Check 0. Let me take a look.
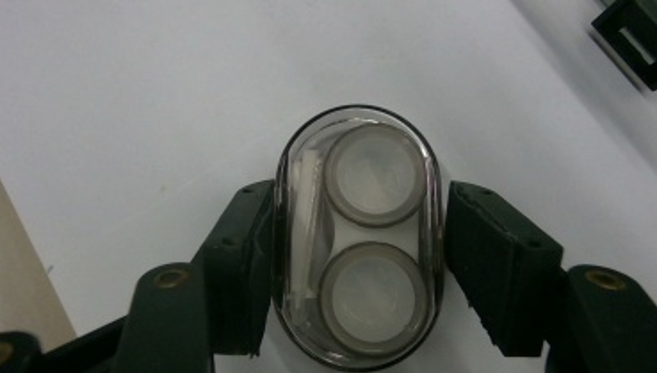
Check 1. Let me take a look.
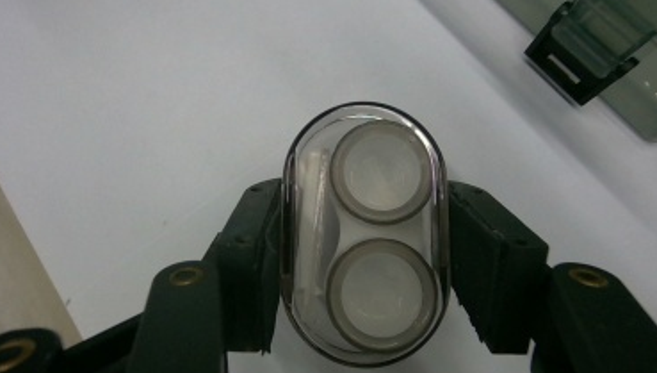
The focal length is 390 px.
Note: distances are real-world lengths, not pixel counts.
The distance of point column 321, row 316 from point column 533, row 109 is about 10 cm.
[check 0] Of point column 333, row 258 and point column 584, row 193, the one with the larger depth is point column 584, row 193.
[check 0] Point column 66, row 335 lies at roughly 11 cm from the camera.
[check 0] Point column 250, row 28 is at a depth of 12 cm.
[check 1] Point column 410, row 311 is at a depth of 8 cm.
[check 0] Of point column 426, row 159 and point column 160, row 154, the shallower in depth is point column 426, row 159.
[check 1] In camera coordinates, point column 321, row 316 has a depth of 8 cm.
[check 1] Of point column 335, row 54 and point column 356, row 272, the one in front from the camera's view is point column 356, row 272.
